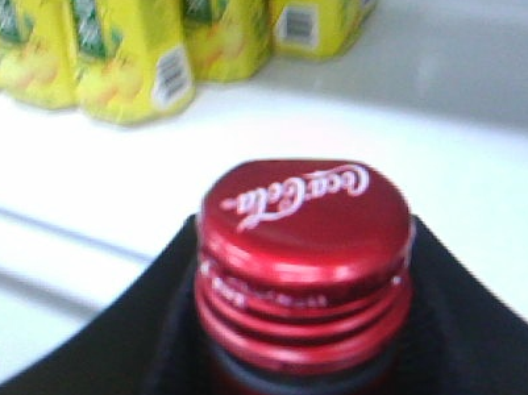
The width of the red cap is 2.7 cm.
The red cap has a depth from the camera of 7.9 cm.
